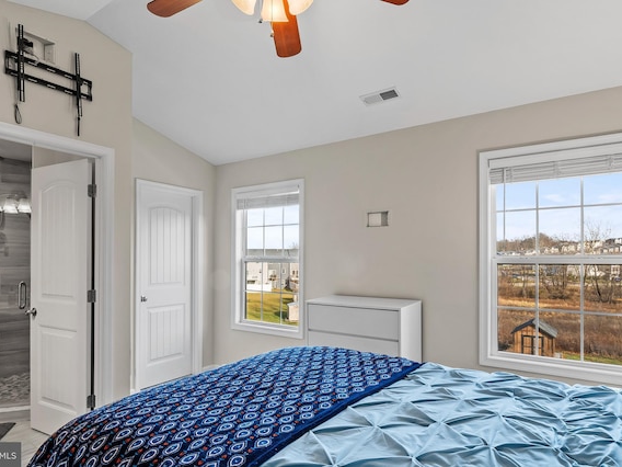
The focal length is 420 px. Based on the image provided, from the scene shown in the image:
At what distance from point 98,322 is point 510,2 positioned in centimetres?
325

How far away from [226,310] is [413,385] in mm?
3356

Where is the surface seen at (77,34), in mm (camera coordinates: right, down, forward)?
(-1561, -1326, 2771)

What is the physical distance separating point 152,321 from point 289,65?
2834mm

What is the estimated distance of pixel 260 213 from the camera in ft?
15.6

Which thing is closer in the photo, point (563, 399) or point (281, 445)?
point (281, 445)

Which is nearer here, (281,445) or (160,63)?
(281,445)

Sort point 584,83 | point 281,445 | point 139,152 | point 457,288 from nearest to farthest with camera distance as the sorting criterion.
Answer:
1. point 281,445
2. point 584,83
3. point 457,288
4. point 139,152

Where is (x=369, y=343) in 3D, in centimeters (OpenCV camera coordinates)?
(46, 87, 335)

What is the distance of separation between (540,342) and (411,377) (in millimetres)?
1838

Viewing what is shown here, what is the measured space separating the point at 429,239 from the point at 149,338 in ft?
9.47

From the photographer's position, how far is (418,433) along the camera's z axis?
4.34 ft

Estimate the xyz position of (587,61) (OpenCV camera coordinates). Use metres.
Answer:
(1.71, -1.06, 2.70)

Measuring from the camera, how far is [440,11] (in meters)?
2.48

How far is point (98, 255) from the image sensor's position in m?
2.92

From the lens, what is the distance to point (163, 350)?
437cm

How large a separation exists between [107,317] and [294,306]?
1.99 metres

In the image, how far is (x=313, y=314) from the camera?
11.9ft

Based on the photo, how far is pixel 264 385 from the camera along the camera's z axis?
5.59ft

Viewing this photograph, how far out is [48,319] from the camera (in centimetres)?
311

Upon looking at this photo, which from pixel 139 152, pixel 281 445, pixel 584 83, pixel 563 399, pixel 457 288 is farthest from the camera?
pixel 139 152

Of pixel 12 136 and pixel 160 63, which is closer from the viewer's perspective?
pixel 12 136

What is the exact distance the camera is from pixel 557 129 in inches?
121
